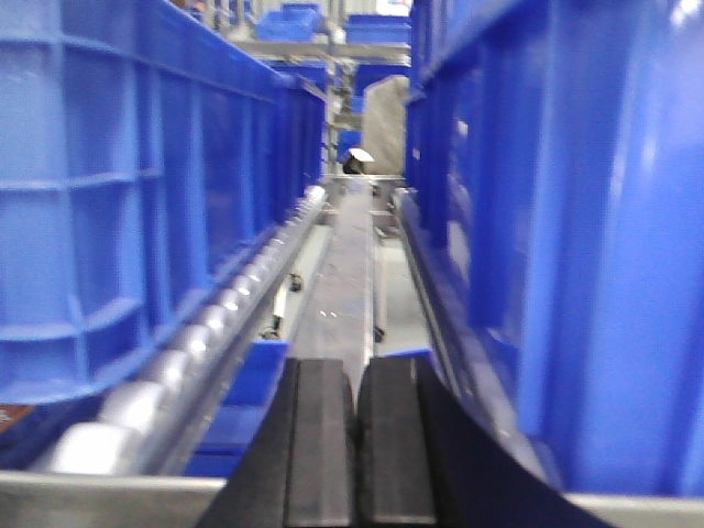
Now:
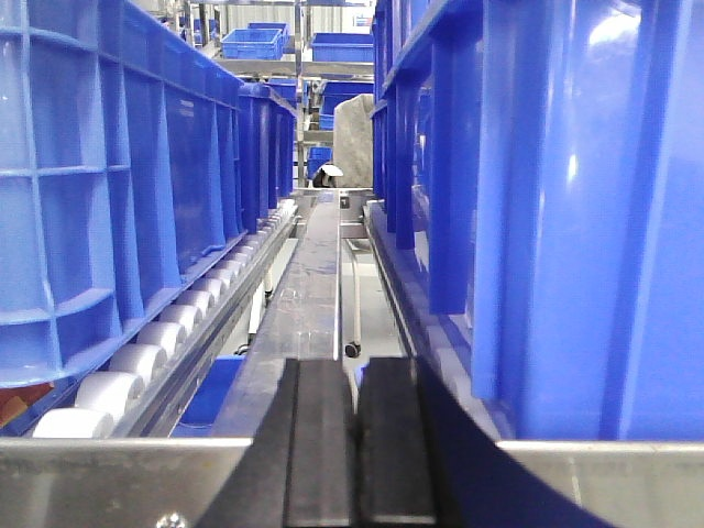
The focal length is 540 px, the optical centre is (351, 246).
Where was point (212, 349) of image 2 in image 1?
[238, 351]
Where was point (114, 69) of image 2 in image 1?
[149, 72]
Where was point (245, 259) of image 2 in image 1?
[275, 253]
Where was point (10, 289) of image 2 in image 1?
[38, 302]
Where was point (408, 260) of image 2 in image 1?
[443, 259]
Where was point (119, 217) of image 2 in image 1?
[150, 223]
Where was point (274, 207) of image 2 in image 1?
[304, 196]
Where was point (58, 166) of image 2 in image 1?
[90, 177]
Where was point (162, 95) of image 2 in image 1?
[196, 93]
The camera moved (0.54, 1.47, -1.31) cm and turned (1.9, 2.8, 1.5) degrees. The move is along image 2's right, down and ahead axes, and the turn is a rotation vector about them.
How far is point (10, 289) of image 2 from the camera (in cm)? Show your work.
In image 1: (38, 302)
Lens distortion: small
Without the rotation = (38, 302) rotated by (-1.9, -2.8, -1.5) degrees = (2, 331)
Disparity in y = 331 - 289 = 42 px
Pixels from centre = 331 - 246 = 85 px
Depth = (focal length * move down - pixels from centre * move ahead) / disparity = (540 * 1.47 - 85 * (-1.31)) / 42 = (793.8 - (-111.35)) / 42 = 905.15 / 42 = 21.6 cm
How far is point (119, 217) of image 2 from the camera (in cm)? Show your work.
In image 1: (150, 223)
Lens distortion: small
Without the rotation = (150, 223) rotated by (-1.9, -2.8, -1.5) degrees = (119, 246)
Disparity in y = 246 - 217 = 29 px
Pixels from centre = 246 - 246 = 0 px
Depth = (focal length * move down - pixels from centre * move ahead) / disparity = (540 * 1.47 - 0 * (-1.31)) / 29 = (793.8 - 0) / 29 = 793.8 / 29 = 27.4 cm
